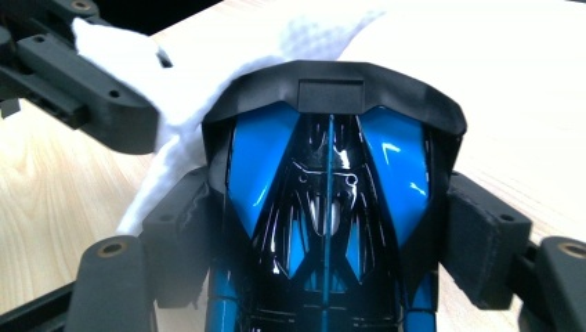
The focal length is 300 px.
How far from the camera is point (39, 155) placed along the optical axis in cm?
30.7

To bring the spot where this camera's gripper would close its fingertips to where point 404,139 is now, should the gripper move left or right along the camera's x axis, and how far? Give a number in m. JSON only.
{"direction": "right", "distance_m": 0.019}

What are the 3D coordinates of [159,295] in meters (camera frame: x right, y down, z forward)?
(-0.030, 0.029, 0.067)

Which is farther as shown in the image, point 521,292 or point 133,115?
point 133,115

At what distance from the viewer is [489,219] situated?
6.4 cm

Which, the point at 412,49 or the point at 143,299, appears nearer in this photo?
the point at 143,299

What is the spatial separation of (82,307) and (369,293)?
5.9cm

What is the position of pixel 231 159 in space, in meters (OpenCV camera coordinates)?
(-0.016, -0.001, 0.078)

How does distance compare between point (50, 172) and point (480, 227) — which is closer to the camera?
point (480, 227)

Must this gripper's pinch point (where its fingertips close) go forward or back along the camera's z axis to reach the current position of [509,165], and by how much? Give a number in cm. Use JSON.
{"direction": "forward", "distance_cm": 8.7}

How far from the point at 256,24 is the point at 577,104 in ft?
1.177

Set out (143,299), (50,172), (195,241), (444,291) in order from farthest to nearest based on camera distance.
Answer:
(50,172) > (444,291) > (195,241) > (143,299)

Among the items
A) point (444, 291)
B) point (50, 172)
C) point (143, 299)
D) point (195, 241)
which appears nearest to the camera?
point (143, 299)

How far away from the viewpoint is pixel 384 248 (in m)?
0.075

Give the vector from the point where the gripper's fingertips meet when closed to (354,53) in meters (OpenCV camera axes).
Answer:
(0.058, -0.127, 0.210)

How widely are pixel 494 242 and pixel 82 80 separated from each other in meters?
0.109

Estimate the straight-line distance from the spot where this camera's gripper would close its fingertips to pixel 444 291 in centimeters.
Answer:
10.3

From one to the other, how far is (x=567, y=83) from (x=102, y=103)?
0.318 meters

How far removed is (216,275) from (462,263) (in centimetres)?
6.1

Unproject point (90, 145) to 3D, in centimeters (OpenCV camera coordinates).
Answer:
(-20.4, -2.0, 30.1)

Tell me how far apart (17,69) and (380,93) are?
10.2cm

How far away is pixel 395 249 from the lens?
0.073 meters

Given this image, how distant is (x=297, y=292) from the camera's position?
0.075 metres

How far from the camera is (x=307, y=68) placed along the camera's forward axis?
3.01 inches

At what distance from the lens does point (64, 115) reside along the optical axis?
0.290 ft

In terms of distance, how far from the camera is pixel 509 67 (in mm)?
265

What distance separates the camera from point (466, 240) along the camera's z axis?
7.2cm
